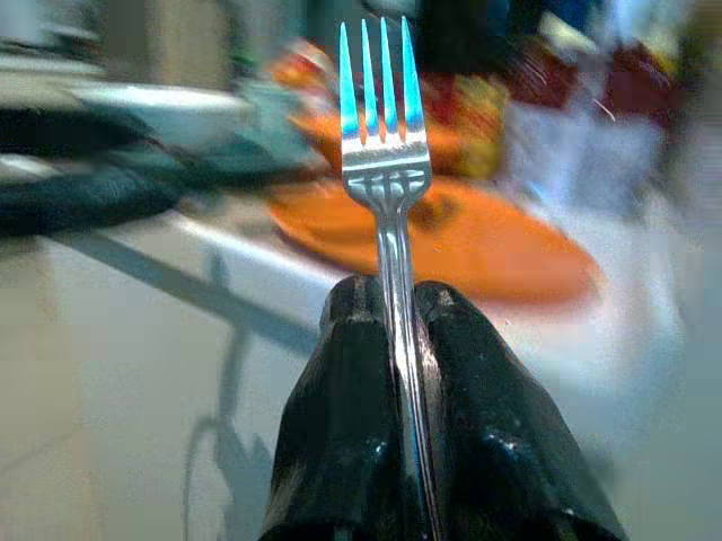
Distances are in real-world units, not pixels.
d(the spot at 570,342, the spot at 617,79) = 13.9 in
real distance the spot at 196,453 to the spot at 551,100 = 19.9 in
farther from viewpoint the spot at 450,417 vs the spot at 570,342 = the spot at 570,342
